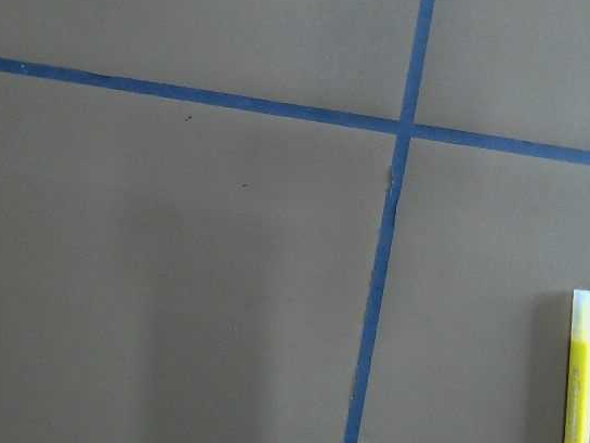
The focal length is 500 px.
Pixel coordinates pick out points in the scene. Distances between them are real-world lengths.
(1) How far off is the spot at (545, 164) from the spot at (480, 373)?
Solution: about 6.3 inches
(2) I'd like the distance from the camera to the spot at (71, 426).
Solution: about 14.8 inches
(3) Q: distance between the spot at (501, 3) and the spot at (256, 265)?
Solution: about 10.3 inches
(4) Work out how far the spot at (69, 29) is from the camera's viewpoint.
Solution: about 14.9 inches
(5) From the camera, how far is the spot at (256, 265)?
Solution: about 14.6 inches
